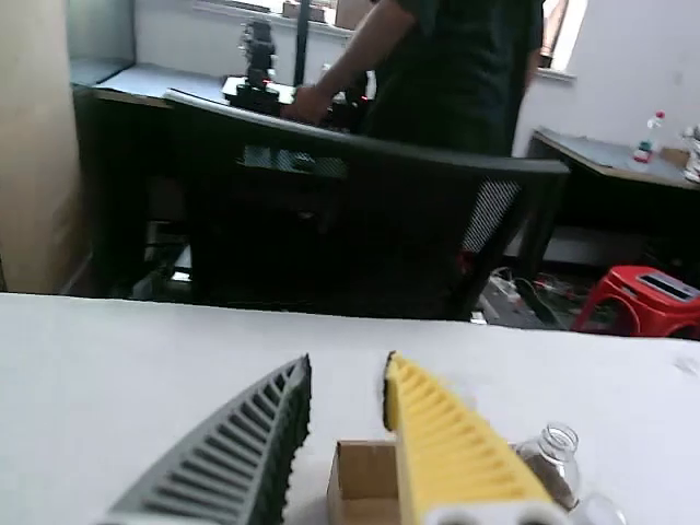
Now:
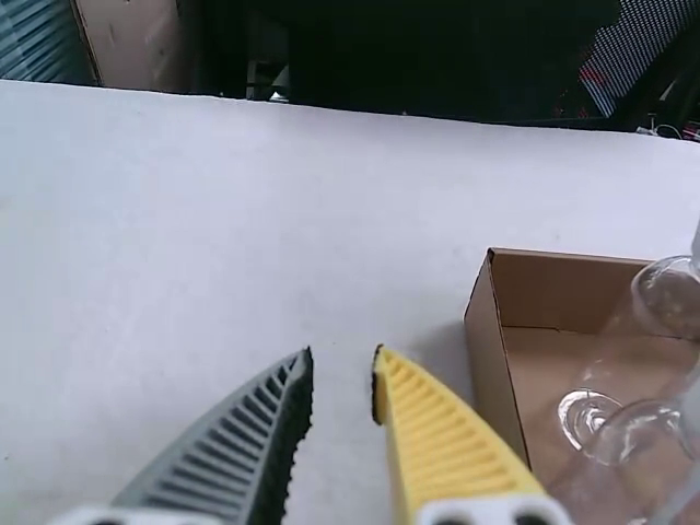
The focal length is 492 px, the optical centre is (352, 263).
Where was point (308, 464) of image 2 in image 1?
out of view
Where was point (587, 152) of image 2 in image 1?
[425, 333]
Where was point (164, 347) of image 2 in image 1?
out of view
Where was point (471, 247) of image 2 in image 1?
[334, 428]
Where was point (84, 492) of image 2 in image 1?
out of view
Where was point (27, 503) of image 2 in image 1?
out of view
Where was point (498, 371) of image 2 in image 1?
out of view
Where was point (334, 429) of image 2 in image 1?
out of view
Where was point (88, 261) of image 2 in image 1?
out of view
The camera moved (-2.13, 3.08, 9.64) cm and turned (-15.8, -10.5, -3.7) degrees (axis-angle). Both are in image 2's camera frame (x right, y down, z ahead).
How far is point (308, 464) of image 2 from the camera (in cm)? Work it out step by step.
In image 1: out of view, so can't triangulate
Depth ≈ 21.1 cm
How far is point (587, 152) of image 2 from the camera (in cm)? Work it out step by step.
In image 1: (425, 333)
Lens distortion: small
Without the rotation = (425, 333) rotated by (15.8, 10.5, 3.7) degrees = (521, 204)
Disparity in x = 521 − 587 = -66 px
Pixels from centre = 521 − 352 = 169 px
Depth = (focal length × move right − pixels from centre × move ahead) / disparity = (492 × (-2.13) − 169 × 9.64) / (-66) = (-1047.96 − 1629.16) / (-66) = -2677.12 / (-66) = 40.6 cm
